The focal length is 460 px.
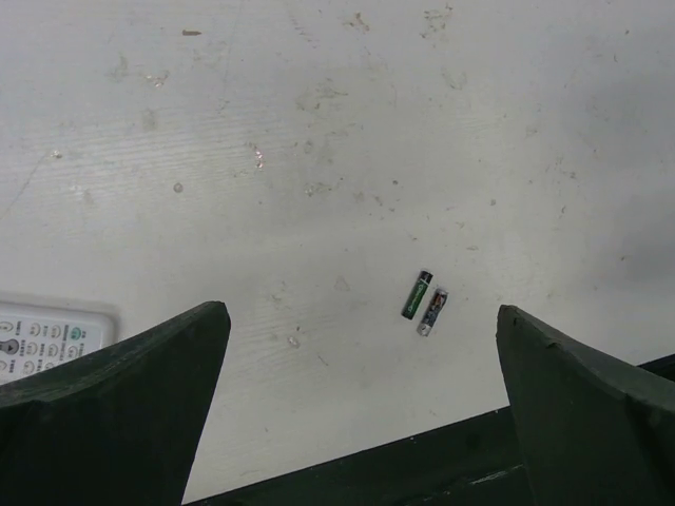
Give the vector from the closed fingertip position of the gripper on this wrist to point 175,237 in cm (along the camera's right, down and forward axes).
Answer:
(-12.5, -3.0, 19.4)

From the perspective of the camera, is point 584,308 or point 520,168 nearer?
point 520,168

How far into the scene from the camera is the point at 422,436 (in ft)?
1.317

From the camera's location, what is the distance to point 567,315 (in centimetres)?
42.7

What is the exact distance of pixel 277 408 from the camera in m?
0.370

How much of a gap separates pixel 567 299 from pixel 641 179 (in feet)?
0.480

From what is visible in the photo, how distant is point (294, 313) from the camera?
14.45 inches

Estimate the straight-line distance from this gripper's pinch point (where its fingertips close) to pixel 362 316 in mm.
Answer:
233

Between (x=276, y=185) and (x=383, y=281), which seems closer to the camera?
(x=276, y=185)

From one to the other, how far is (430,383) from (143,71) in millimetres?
333

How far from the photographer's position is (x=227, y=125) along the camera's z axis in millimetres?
344

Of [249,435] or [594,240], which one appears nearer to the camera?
[249,435]

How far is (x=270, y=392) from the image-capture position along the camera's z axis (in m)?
0.368

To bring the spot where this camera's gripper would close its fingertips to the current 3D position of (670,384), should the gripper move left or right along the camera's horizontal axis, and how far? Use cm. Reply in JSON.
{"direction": "right", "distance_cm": 5.2}

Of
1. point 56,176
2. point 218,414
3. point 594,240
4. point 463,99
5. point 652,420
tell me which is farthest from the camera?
point 594,240

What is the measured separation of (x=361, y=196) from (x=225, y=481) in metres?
0.251

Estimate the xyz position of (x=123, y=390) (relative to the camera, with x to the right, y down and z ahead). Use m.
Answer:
(-0.042, 0.027, 0.092)

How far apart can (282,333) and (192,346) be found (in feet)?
0.805

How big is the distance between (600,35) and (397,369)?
36.5cm

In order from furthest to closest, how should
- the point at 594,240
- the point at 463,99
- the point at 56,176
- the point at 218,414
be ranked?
the point at 594,240
the point at 463,99
the point at 218,414
the point at 56,176

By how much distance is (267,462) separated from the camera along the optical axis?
372mm

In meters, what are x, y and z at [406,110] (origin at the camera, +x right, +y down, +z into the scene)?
(0.058, -0.118, 0.374)

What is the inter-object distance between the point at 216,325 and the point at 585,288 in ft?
1.321

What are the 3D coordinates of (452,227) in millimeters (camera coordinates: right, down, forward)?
(101, -22, 391)

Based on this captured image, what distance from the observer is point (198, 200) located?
1.129 ft

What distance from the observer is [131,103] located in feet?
1.080

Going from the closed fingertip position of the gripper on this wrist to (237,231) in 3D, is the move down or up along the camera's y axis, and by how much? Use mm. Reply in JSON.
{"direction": "up", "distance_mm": 35}
